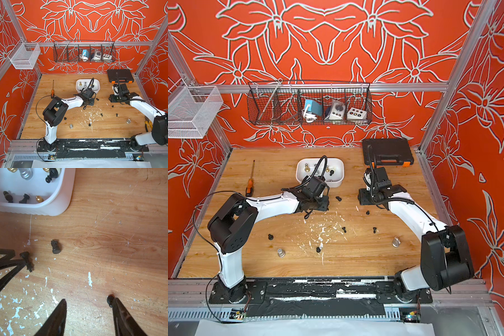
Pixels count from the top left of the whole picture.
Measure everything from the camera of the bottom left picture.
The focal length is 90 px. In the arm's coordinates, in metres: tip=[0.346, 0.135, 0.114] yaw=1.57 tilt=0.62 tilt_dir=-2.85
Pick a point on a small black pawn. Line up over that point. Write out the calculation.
Small black pawn: pixel (110, 300)
Where the gripper would land: (100, 283)
Offset right in the image: about 0.019 m
Offset up in the image: about -0.027 m
Image right, in the arm's axes = (cos(yaw), sin(yaw)) = (cos(1.57), sin(1.57)) = (0.001, 1.000)
Image up, in the arm's axes = (-sin(yaw), cos(yaw)) = (-1.000, 0.001)
Move = offset right * image right + offset up * image up = 0.019 * (0.001, 1.000) + (-0.027) * (-1.000, 0.001) = (0.027, 0.019) m
Target = tip + move = (0.346, 0.135) + (0.027, 0.019) = (0.373, 0.154) m
Distance to move = sqrt(0.027^2 + 0.019^2) = 0.033 m
Already lined up (within 0.02 m)? 0.033 >= 0.02, so no
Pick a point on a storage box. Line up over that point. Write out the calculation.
Storage box: pixel (60, 202)
Where the gripper would land: (100, 283)
Offset right in the image: about -0.073 m
Offset up in the image: about 0.147 m
Image right, in the arm's axes = (cos(yaw), sin(yaw)) = (cos(1.57), sin(1.57)) = (0.001, 1.000)
Image up, in the arm's axes = (-sin(yaw), cos(yaw)) = (-1.000, 0.001)
Move = offset right * image right + offset up * image up = -0.073 * (0.001, 1.000) + 0.147 * (-1.000, 0.001) = (-0.147, -0.073) m
Target = tip + move = (0.346, 0.135) + (-0.147, -0.073) = (0.199, 0.062) m
Distance to move = sqrt((-0.147)^2 + (-0.073)^2) = 0.164 m
Already lined up (within 0.02 m)? 0.164 >= 0.02, so no
